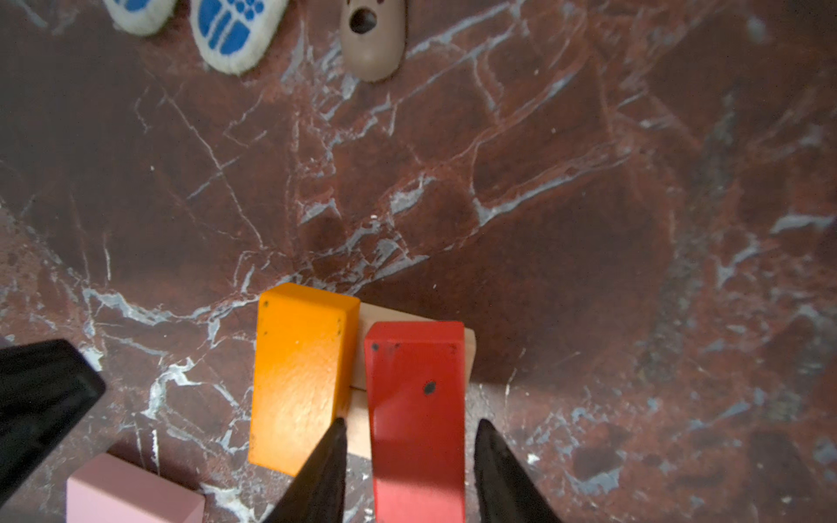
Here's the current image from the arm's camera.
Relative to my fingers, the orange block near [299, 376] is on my left.
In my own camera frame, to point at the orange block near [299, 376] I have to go up.
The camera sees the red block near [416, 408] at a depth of 3in.
